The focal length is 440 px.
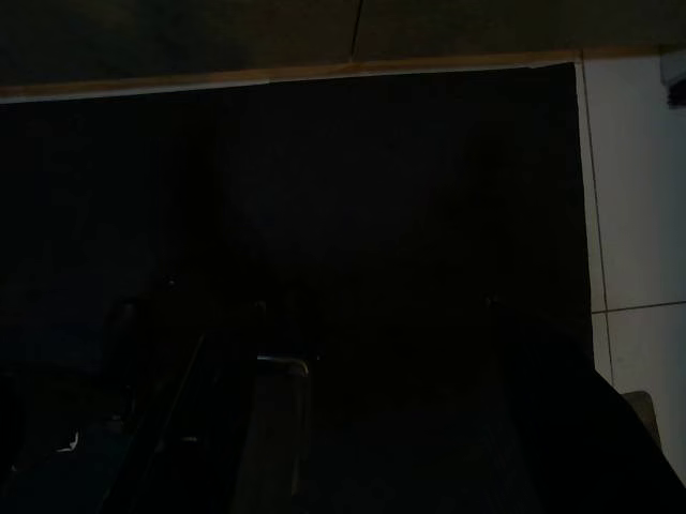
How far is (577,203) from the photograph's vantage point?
67.1 centimetres

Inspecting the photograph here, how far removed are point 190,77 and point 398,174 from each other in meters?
0.322

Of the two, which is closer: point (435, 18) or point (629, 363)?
point (435, 18)

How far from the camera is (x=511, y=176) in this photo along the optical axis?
2.180 ft

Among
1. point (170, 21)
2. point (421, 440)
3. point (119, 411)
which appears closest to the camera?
point (170, 21)

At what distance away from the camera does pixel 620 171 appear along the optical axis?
0.671 metres

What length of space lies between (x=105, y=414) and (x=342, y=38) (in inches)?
21.30

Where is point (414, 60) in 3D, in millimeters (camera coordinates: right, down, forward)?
(102, -269, 613)

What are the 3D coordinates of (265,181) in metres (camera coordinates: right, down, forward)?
(-0.115, -0.103, 0.646)

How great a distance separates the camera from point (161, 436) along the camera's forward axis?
0.207ft

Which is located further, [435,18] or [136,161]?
[136,161]

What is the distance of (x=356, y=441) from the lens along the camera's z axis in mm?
637

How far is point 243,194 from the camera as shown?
2.114 feet

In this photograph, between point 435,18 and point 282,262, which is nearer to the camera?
point 435,18

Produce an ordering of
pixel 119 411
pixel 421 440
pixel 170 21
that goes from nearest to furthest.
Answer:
pixel 170 21 → pixel 119 411 → pixel 421 440

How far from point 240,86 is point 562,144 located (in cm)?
50.1

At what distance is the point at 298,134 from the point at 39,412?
46.2cm

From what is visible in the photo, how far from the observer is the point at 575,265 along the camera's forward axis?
67.0 centimetres

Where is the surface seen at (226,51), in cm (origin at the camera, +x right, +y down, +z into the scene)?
(-14.3, -24.5, 53.3)

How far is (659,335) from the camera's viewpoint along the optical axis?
2.189 ft

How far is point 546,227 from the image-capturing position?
0.668 meters

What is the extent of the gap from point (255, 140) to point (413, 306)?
34.2 centimetres

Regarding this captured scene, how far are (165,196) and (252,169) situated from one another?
13.4cm
